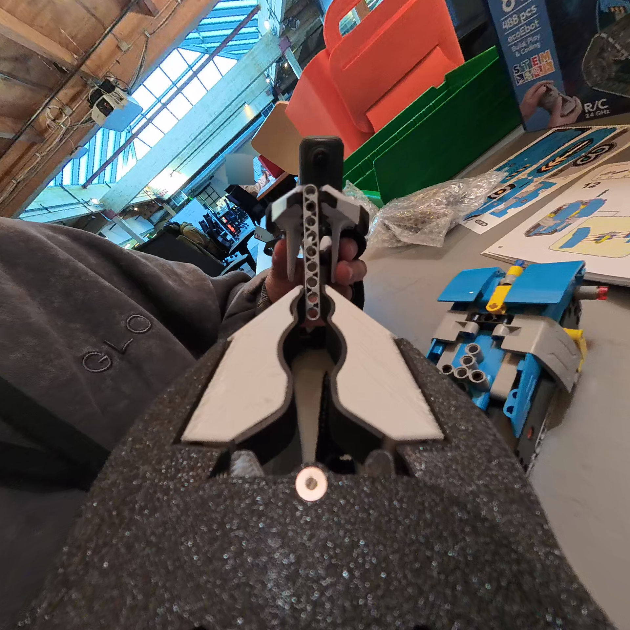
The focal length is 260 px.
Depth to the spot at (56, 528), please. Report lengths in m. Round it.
I'd estimate 0.15 m.
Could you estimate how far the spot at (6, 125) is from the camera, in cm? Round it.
Roughly 330 cm from the viewpoint.
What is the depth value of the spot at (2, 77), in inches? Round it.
It's roughly 115 in from the lens.
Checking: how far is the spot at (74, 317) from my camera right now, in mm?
That's 234 mm.
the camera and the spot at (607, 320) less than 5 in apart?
no
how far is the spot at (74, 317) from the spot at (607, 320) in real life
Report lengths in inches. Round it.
approx 16 in
